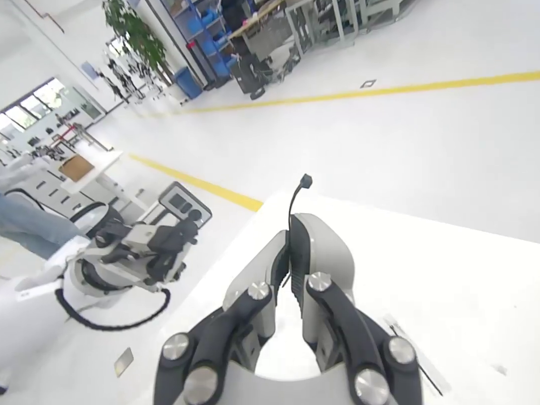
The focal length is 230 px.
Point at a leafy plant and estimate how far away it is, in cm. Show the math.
Pixel: (127, 24)
Edges: (128, 45), (149, 26)
Size in pixels = sqrt((149 - 128)^2 + (45 - 26)^2) = 28 px
Physical size ≈ 51.6 cm
Depth = focal length * physical size / size in pixels = 230 * 51.6 / 28 = 423.9 cm
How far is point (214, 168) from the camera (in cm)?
254.2
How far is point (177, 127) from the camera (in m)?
4.192
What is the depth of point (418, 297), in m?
0.330
